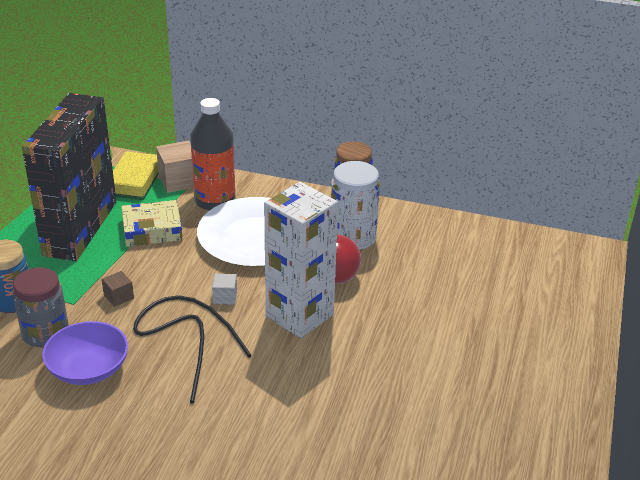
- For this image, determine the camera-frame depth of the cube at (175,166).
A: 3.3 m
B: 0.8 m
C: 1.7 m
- C
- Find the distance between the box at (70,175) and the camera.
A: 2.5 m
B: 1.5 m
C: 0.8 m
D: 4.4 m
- B
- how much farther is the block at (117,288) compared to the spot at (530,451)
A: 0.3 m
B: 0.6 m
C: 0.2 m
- C
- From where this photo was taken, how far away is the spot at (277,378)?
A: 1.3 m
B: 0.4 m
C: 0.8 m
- A
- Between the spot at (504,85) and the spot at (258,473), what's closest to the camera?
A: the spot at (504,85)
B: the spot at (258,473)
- B
